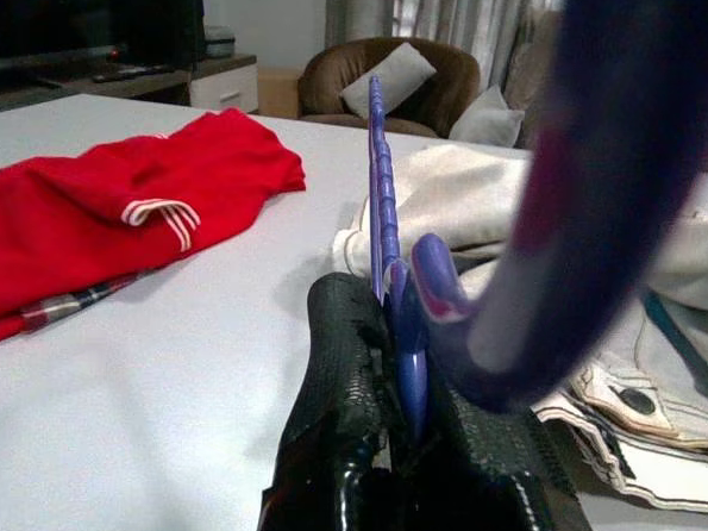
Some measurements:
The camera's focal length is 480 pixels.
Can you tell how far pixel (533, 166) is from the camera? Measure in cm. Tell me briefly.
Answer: Seen from the camera, pixel (533, 166) lies at a depth of 6.8 centimeters.
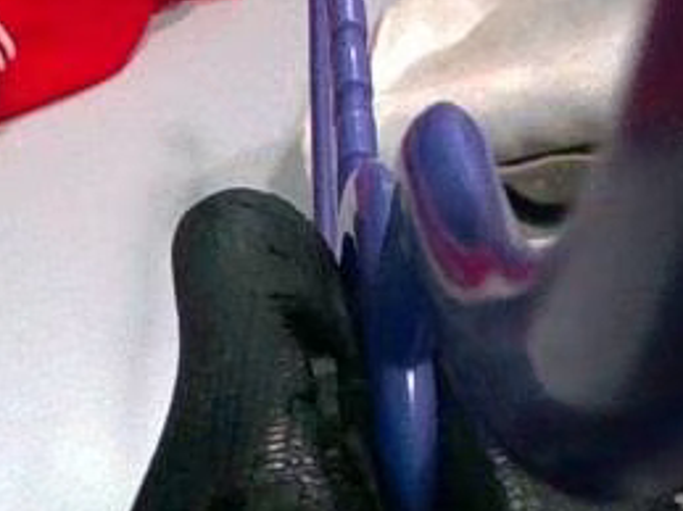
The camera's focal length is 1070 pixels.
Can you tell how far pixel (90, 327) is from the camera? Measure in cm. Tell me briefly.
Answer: Seen from the camera, pixel (90, 327) lies at a depth of 28.9 centimeters.
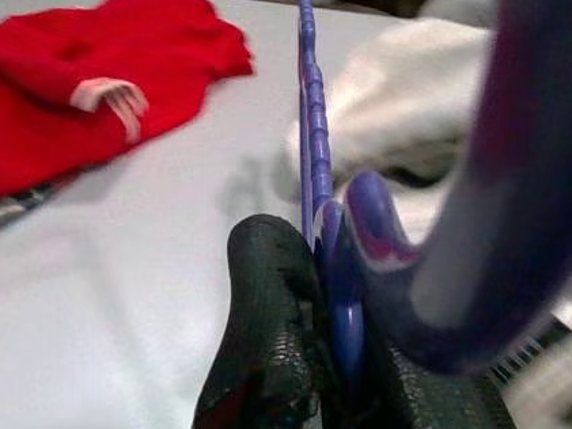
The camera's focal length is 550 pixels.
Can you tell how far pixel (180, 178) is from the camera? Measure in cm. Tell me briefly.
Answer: Seen from the camera, pixel (180, 178) lies at a depth of 33.0 centimeters.
